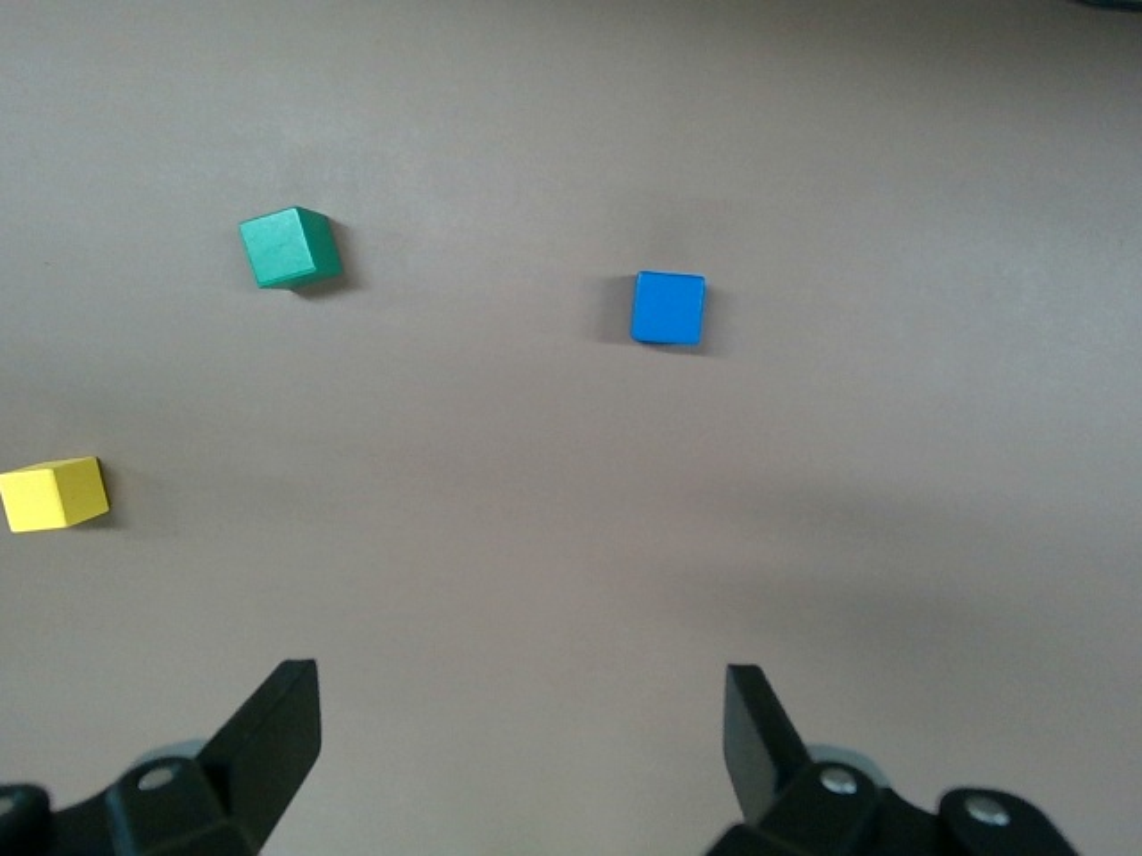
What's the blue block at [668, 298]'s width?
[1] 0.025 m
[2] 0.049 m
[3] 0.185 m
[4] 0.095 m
2
